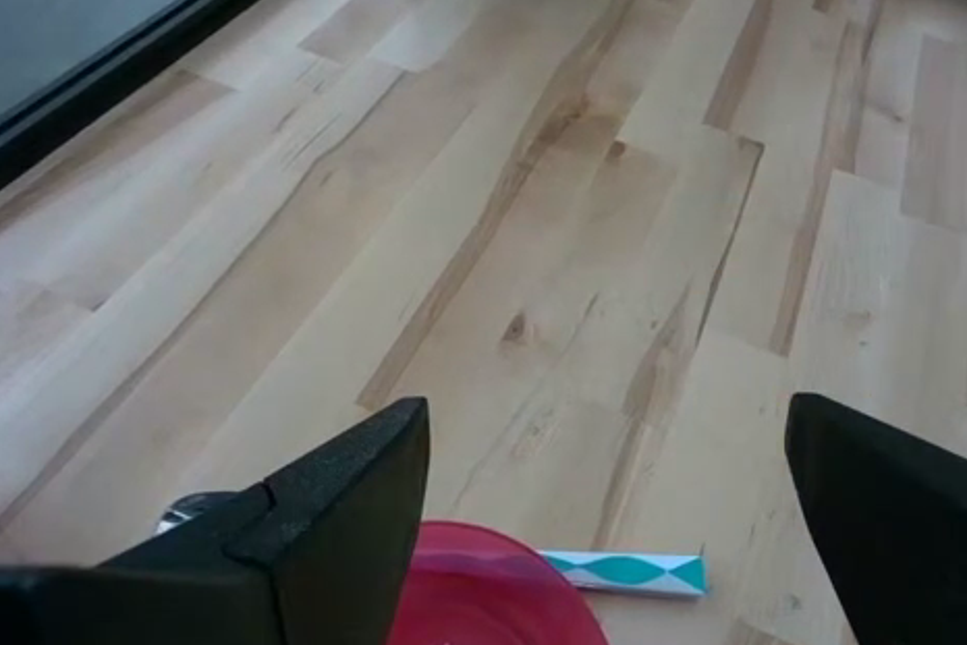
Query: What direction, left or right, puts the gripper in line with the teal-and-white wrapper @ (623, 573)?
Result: right
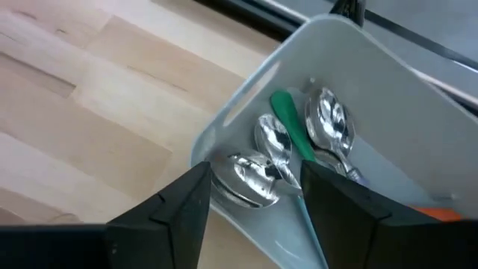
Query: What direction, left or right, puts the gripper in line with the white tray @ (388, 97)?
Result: right
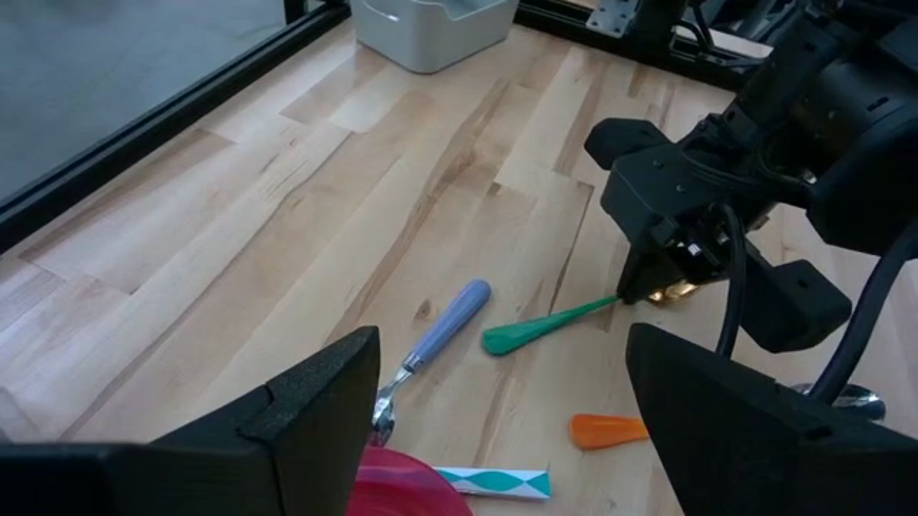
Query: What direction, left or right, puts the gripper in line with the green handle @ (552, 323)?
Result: right
